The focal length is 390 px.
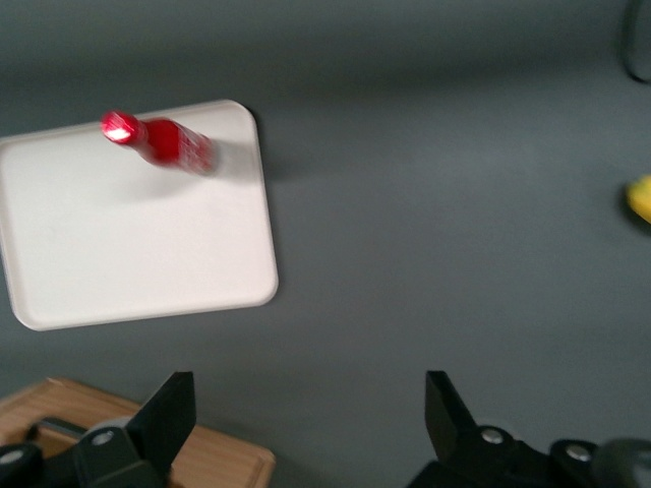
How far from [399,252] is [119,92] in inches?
16.92

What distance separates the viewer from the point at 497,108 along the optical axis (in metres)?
0.49

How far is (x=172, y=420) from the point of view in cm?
12.1

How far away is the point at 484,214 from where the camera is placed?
0.50 meters

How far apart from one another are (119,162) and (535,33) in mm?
564

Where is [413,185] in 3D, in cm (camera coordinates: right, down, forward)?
(10.7, -7.6, 50.4)

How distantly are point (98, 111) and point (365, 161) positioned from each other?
1.202ft

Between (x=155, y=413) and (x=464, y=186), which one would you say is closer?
(x=155, y=413)

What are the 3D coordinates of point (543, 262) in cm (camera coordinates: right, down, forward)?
(27.4, 2.3, 50.0)

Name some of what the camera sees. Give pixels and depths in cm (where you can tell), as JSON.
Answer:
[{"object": "wooden drawer cabinet", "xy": [220, 456], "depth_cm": 50.1}, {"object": "cream-white tray", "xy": [123, 245], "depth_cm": 53.3}, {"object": "coke bottle", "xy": [158, 140], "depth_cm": 38.4}, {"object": "yellow ball", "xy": [640, 198]}]

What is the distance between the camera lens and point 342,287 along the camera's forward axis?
518 millimetres

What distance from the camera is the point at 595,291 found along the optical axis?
0.50 meters

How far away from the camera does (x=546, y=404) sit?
511mm

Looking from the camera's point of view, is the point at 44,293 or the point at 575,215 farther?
the point at 44,293

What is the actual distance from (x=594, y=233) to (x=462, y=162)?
0.19 m

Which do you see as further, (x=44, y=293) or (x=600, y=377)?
(x=44, y=293)

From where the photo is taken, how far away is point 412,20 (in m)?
0.49

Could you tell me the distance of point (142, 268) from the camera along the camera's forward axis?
53.4 centimetres
